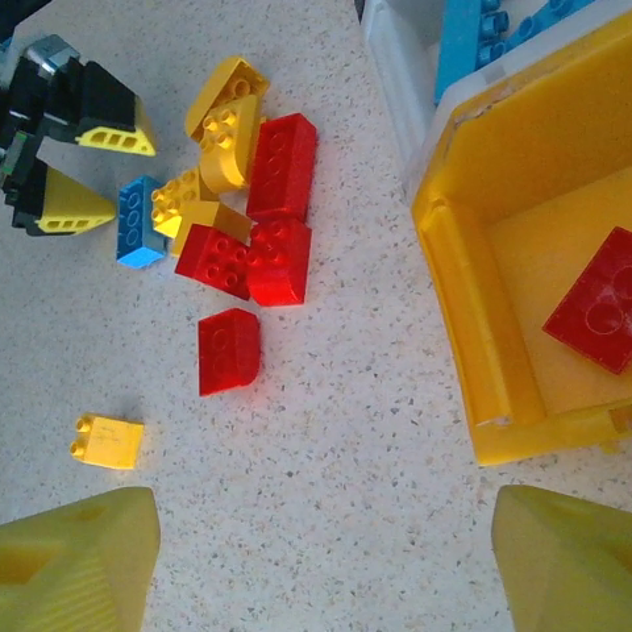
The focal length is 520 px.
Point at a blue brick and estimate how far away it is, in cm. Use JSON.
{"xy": [141, 220], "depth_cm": 37.6}
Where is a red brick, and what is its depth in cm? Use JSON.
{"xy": [622, 296], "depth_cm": 18.9}
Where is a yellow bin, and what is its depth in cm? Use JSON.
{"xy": [460, 303], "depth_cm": 20.9}
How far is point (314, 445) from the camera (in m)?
0.278
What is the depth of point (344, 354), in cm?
28.0
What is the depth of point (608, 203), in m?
0.219
